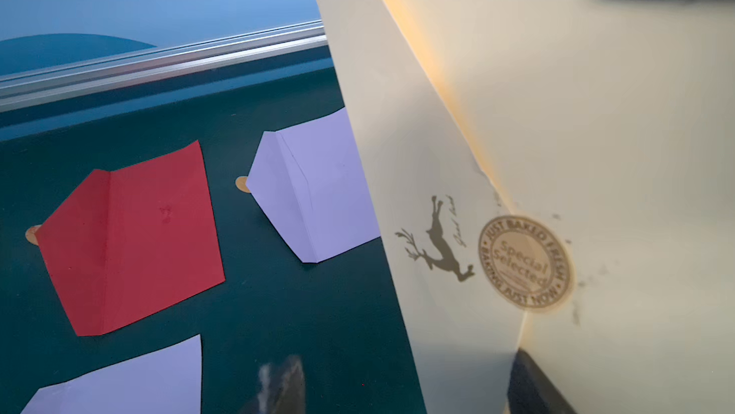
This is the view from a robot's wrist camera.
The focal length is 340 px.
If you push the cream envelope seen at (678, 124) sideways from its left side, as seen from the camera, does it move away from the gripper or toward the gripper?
Away from the gripper.
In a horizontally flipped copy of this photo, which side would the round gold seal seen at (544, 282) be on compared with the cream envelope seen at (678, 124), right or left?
Right.
